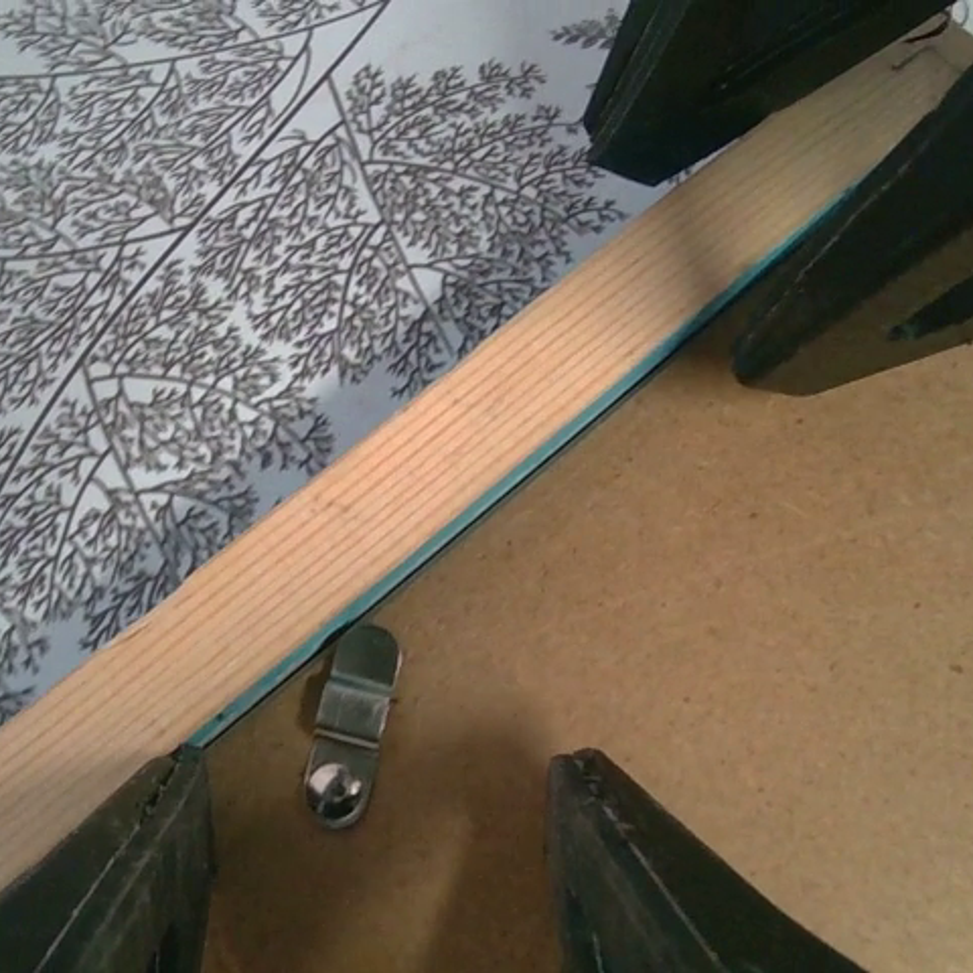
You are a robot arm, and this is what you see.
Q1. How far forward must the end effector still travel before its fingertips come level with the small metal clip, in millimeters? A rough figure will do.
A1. 9 mm

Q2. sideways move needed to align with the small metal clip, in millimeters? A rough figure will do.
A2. 2 mm left

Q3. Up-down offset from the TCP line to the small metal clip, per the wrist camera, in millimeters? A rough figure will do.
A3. 7 mm up

